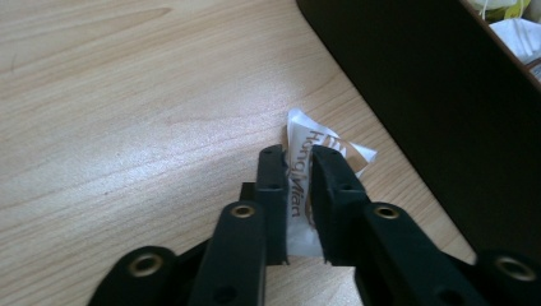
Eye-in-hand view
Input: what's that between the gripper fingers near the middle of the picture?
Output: it's a white packet with brownish lettering on it.
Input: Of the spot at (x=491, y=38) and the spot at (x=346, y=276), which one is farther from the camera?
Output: spot at (x=346, y=276)
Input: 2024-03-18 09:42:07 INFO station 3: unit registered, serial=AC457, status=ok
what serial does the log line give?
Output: AC457
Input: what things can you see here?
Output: gripper, white packet, dark box, wooden surface
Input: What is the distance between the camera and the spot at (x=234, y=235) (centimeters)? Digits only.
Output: 6
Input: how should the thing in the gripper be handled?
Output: gently, so it doesn't tear
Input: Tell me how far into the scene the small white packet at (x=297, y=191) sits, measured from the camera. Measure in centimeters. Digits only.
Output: 10
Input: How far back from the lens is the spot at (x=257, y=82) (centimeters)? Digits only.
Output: 14
